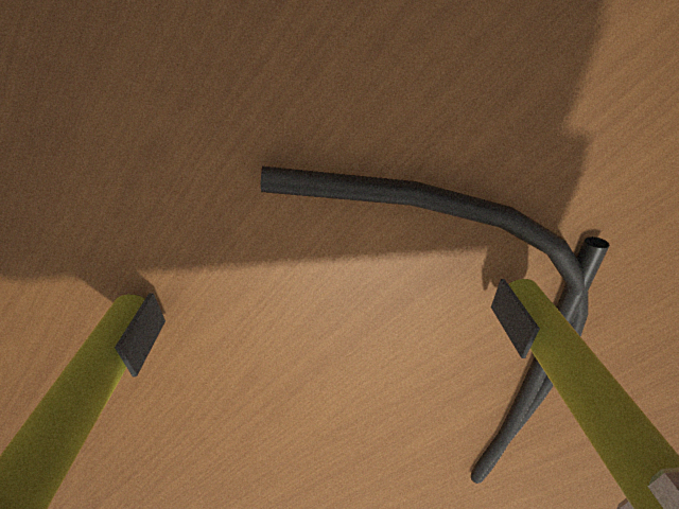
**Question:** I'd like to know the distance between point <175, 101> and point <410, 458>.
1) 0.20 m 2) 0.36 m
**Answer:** 1

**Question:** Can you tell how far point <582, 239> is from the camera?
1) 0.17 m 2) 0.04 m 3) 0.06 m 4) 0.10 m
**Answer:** 4

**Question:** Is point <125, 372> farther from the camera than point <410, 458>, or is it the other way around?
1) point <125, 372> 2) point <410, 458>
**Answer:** 2

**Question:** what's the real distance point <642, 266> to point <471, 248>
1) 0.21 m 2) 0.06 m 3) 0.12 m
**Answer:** 2

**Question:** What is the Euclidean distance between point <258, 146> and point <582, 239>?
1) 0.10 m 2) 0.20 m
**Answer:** 1

